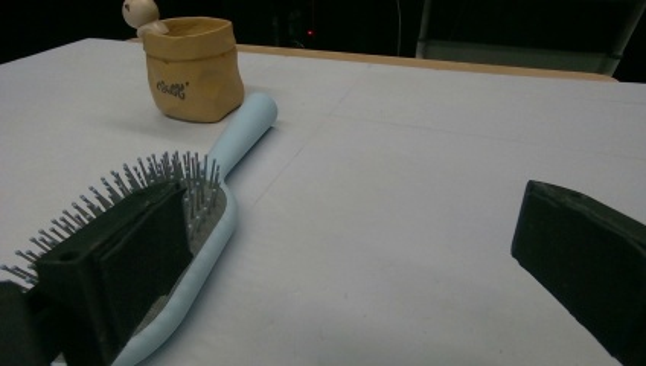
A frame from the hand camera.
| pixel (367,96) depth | 33 centimeters |
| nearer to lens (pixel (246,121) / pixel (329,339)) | pixel (329,339) |
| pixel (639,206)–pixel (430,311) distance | 15 centimeters |
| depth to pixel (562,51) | 135 centimeters |
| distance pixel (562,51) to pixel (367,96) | 146 centimeters |
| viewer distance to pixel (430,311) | 15 centimeters |
